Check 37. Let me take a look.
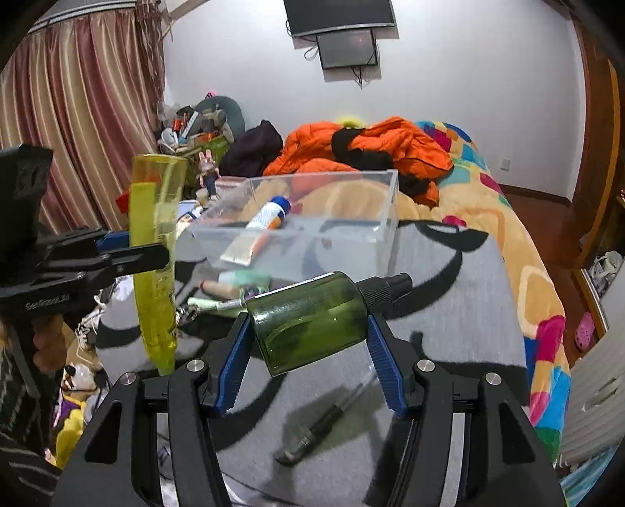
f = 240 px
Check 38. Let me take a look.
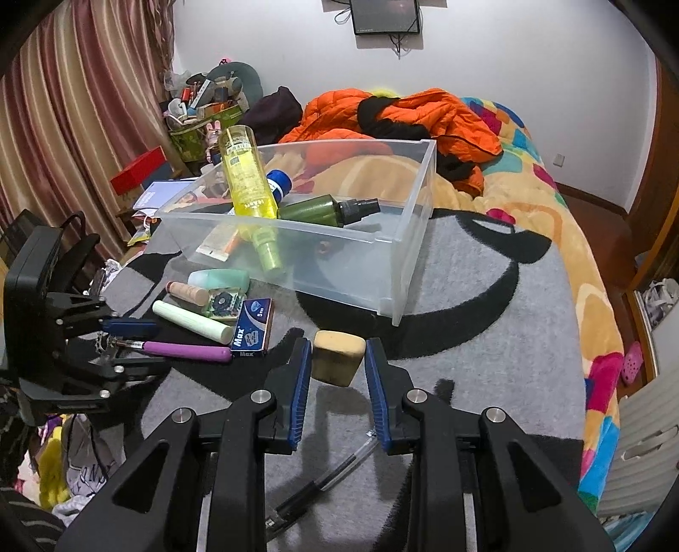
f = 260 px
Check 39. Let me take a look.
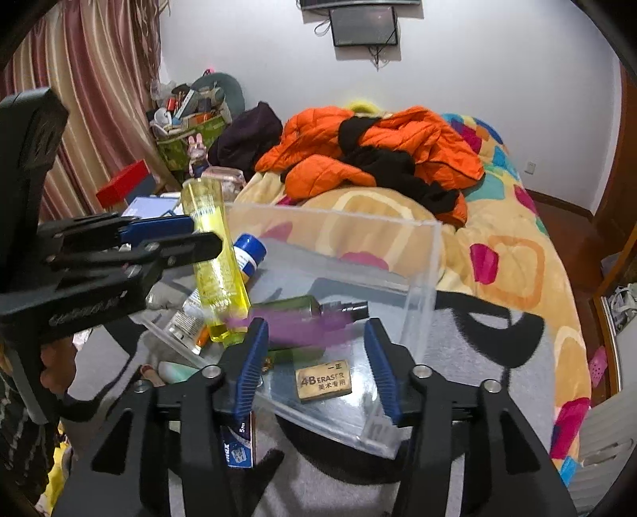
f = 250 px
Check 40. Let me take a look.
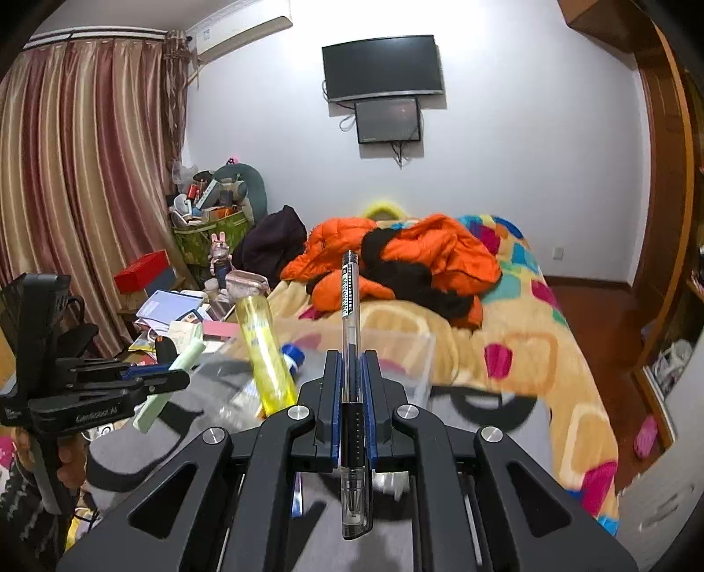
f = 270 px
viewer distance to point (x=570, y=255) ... 1.510m.
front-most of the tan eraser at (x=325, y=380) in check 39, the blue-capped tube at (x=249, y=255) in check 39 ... The tan eraser.
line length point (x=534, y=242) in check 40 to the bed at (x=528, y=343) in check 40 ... 1.470m.
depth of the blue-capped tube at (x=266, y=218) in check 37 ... 0.357m.
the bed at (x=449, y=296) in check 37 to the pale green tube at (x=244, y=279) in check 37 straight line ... 0.235m.
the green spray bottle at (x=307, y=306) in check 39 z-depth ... 0.182m.
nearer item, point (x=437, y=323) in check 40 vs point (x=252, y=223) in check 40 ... Point (x=437, y=323) in check 40.
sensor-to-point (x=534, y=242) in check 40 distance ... 1.572m.
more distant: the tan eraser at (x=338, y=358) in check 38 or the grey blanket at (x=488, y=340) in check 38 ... The grey blanket.
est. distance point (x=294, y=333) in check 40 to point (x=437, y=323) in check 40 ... 0.337m.
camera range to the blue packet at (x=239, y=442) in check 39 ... 0.144m.
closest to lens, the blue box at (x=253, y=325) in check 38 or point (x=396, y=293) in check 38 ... Point (x=396, y=293) in check 38.
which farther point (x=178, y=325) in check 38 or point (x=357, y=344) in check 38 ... Point (x=178, y=325) in check 38.
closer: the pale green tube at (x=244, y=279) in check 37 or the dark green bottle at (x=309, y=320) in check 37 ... The dark green bottle.
